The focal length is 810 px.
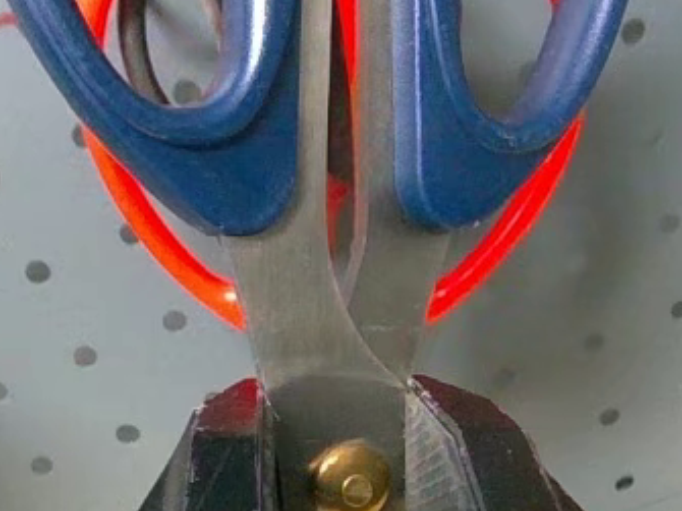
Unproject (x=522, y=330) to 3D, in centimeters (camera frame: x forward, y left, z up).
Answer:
(22.9, -5.0, -2.2)

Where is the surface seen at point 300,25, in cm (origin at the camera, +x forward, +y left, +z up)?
(8.0, 0.4, 2.2)

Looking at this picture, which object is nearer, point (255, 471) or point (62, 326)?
point (255, 471)

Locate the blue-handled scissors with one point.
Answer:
(316, 90)

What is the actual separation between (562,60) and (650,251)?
0.496 feet

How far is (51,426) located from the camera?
210 mm

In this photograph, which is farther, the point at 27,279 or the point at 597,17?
the point at 27,279

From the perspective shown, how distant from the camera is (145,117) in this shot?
7.5 cm

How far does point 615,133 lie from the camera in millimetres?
213

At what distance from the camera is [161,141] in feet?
0.251

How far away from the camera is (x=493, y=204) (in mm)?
90

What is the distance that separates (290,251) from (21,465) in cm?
16.2

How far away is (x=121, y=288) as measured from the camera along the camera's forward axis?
0.654ft

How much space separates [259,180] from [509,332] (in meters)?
0.160

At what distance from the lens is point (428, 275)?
92mm

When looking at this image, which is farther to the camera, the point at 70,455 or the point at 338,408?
the point at 70,455

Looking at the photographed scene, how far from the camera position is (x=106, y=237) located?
0.194 meters
